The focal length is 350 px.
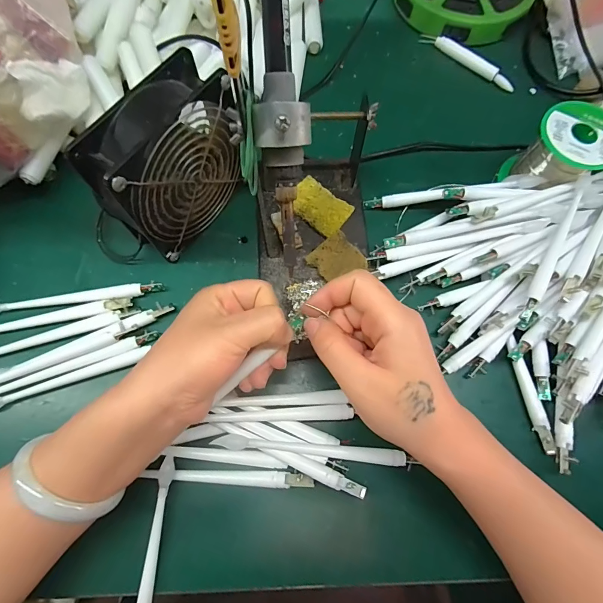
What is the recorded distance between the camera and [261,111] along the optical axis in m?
0.175

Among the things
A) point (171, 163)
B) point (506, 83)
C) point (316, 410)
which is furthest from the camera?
point (506, 83)

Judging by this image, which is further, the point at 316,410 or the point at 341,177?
the point at 341,177

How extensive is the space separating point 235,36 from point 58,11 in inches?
10.57

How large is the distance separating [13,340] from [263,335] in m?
0.235

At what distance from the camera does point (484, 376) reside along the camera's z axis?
0.295m

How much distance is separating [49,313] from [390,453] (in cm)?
30.1

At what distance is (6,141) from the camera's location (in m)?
0.276

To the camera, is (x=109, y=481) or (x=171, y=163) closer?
(x=109, y=481)

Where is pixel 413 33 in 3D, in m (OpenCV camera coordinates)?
(0.130, -0.311, 0.406)

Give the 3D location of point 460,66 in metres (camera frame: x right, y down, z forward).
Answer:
(0.177, -0.262, 0.391)

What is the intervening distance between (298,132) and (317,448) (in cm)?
21.5

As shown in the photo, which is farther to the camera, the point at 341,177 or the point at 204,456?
the point at 341,177

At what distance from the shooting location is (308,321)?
0.734 ft

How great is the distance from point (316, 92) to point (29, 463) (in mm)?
404

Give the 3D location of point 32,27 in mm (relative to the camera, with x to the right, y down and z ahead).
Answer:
(-201, -204, 261)

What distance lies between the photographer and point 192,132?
24.4 cm

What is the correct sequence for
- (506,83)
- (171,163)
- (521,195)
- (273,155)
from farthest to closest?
(506,83) > (521,195) > (171,163) > (273,155)

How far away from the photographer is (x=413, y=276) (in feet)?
1.028

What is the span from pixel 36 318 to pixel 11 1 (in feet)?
0.764

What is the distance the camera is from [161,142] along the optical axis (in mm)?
226

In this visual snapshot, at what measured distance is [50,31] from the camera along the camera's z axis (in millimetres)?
273

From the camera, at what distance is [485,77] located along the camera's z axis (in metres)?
0.385
